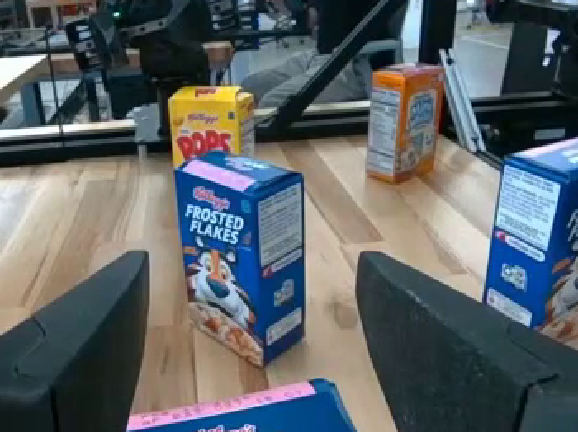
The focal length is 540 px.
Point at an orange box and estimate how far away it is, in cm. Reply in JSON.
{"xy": [408, 83], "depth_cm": 55.3}
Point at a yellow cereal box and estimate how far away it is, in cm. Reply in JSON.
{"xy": [213, 111], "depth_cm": 45.5}
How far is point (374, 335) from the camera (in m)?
0.097
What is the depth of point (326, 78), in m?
0.735
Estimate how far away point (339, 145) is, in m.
0.733
